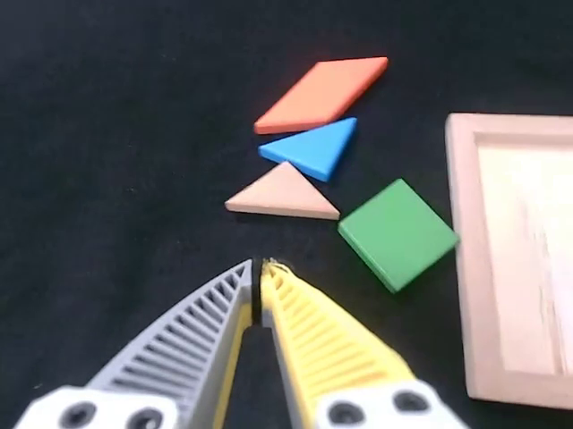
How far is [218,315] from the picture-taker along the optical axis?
0.104m

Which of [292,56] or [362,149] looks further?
[292,56]

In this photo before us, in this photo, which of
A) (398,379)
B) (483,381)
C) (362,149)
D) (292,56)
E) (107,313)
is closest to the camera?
(398,379)

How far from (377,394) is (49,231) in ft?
0.519

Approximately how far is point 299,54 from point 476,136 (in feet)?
0.307

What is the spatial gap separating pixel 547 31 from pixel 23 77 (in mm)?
270

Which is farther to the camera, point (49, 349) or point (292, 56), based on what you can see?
point (292, 56)

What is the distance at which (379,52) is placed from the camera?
8.09 inches

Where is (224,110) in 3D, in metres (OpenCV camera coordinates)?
(-0.025, -0.048, 0.197)

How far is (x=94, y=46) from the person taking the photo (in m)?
0.219

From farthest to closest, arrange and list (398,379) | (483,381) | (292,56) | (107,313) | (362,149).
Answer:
(292,56) > (362,149) > (107,313) > (483,381) > (398,379)

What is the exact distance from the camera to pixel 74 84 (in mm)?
209

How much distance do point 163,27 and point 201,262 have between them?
13.5 cm

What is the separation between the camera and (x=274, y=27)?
215 millimetres

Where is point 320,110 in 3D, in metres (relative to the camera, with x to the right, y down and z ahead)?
(0.020, -0.045, 0.186)

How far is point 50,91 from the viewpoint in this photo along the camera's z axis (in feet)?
0.683

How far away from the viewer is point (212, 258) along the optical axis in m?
0.169

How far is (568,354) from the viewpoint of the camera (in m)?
0.146

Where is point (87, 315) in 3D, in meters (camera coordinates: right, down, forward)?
(-0.075, 0.042, 0.163)

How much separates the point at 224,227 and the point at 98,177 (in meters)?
0.064

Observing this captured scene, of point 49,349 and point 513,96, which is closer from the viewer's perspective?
point 49,349

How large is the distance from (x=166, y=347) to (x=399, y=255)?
99 millimetres

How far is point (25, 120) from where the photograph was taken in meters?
0.202
